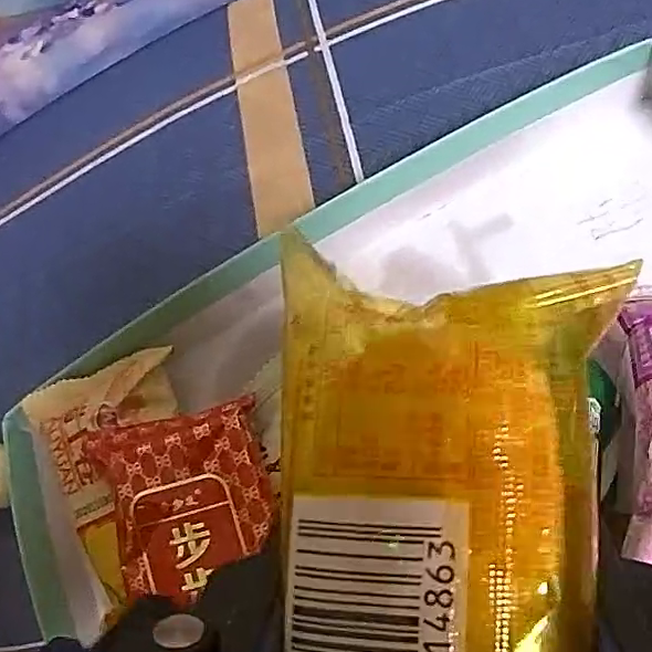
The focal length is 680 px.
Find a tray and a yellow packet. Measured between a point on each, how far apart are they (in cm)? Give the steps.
Tray: pixel (623, 156), depth ≈ 23.4 cm
Yellow packet: pixel (439, 451), depth ≈ 9.0 cm
Gap in the image plane ≈ 10.4 cm
Depth gap = 23.4 - 9.0 = 14.4 cm
Total distance = sqrt(gap in the image plane^2 + depth gap^2) = sqrt(10.4^2 + 14.4^2) = 17.8 cm
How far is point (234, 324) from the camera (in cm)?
24.9
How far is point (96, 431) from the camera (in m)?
0.204
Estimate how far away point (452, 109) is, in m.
0.262
